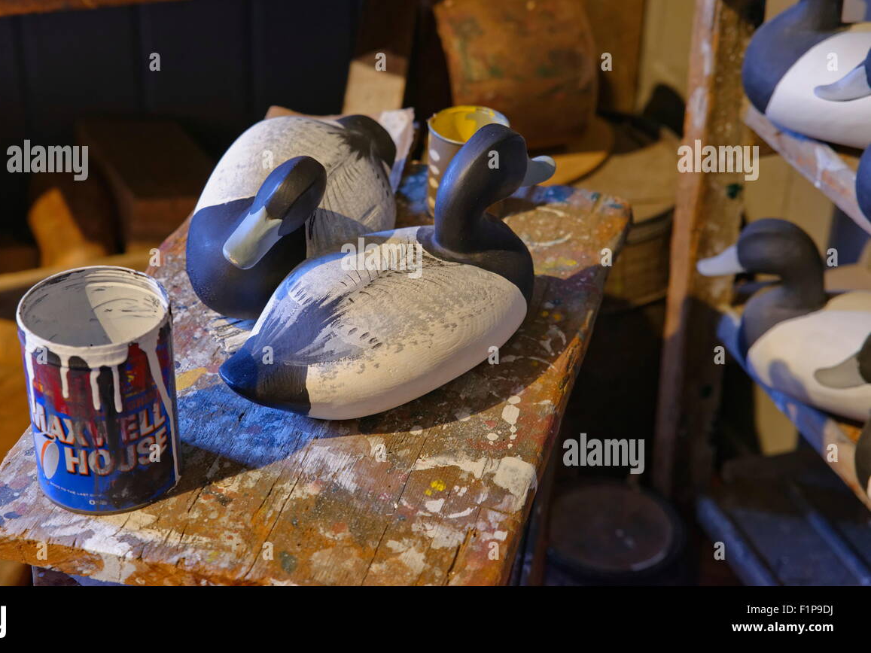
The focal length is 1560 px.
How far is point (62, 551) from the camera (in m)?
0.936
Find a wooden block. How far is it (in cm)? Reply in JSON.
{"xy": [522, 59], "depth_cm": 160.2}
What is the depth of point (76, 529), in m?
0.943
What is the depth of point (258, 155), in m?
1.139
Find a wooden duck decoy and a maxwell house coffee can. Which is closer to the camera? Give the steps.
Wooden duck decoy: at (398, 306), depth ≈ 101.2 cm
Maxwell house coffee can: at (101, 389), depth ≈ 91.3 cm
Compare the depths: 91.3 < 101.2
Answer: maxwell house coffee can
